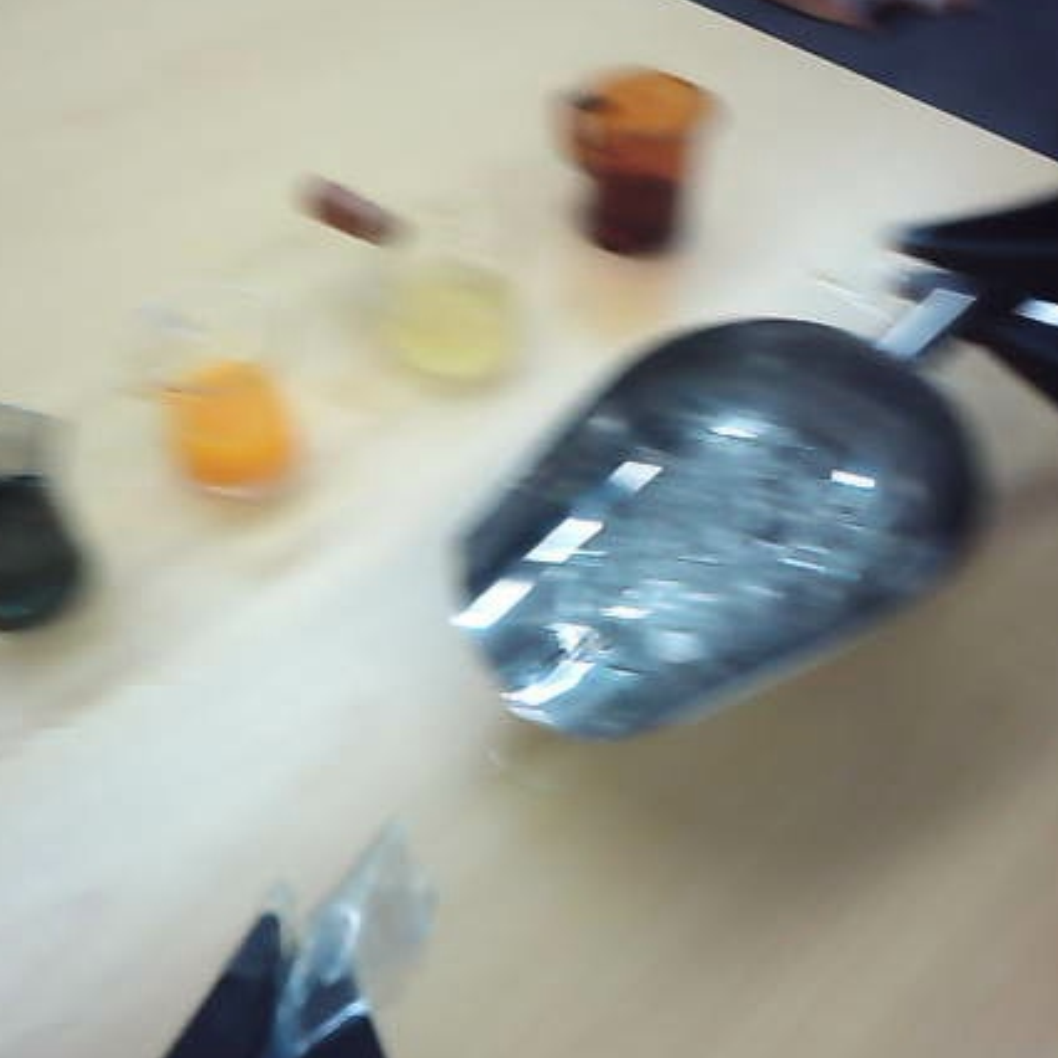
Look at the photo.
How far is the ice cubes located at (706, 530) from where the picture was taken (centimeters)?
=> 34.1
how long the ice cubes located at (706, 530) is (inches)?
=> 5.1
